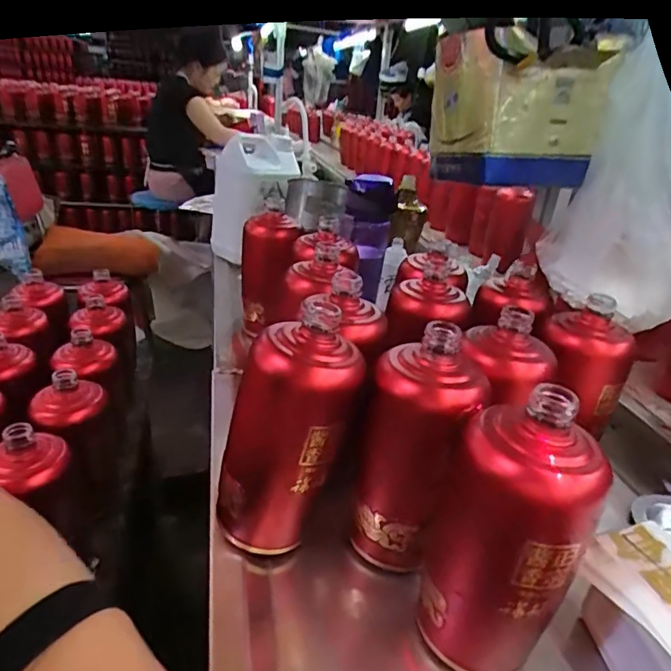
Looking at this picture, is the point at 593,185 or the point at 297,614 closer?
the point at 297,614

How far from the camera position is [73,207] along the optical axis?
8.411 ft

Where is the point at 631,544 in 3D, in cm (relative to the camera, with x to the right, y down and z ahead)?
(20.9, 14.8, 35.4)

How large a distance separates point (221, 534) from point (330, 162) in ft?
6.221

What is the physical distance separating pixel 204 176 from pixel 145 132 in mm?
323

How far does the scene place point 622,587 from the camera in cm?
32.7

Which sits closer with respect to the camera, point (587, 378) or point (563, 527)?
point (563, 527)

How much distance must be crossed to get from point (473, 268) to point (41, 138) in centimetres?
236.5

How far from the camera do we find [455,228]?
46.89 inches

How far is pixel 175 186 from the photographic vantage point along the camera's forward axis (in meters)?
2.170

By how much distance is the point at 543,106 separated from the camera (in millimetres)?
466

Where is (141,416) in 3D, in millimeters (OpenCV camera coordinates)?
(-347, 146, 896)

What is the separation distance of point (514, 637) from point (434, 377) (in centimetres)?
17.0

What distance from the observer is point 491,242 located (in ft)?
3.406

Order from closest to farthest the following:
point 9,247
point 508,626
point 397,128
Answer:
point 508,626, point 9,247, point 397,128

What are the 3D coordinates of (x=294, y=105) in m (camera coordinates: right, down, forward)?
(-0.183, -1.040, 2.263)

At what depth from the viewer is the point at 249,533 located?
1.217 feet

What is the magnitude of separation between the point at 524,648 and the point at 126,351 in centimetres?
63.4

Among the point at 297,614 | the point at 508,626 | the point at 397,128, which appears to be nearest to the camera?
the point at 508,626

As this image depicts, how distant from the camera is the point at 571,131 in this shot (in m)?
0.476

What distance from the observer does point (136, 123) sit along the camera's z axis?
2183 mm

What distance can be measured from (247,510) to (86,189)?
97.35 inches

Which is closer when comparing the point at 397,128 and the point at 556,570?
the point at 556,570
